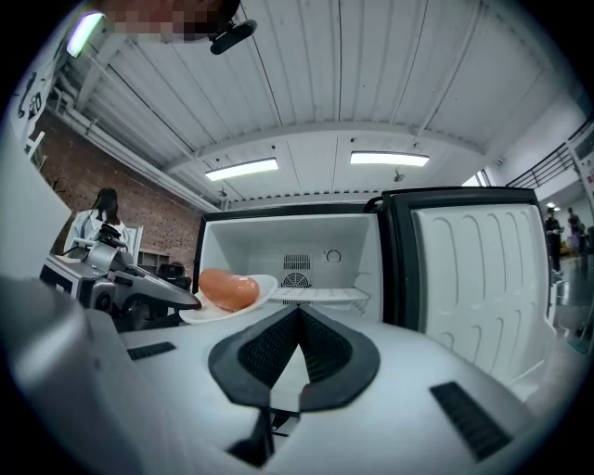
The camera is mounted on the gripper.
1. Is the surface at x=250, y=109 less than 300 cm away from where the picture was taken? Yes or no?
Yes.
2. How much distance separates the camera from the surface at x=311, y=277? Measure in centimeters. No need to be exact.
44
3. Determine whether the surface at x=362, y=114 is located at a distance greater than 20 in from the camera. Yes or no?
Yes.
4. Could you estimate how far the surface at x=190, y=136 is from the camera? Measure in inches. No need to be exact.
59
